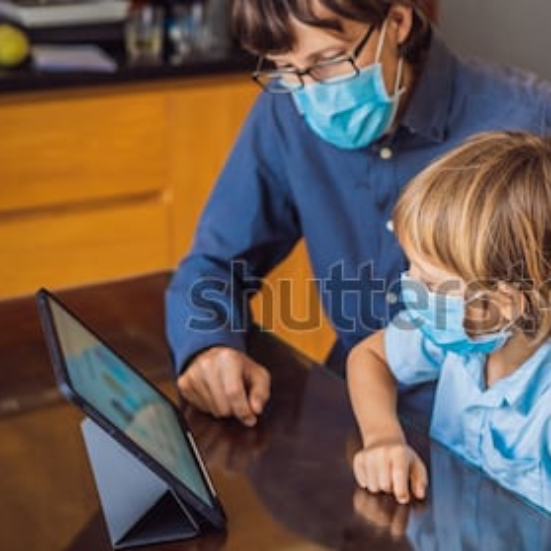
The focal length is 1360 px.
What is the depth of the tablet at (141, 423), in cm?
124.1
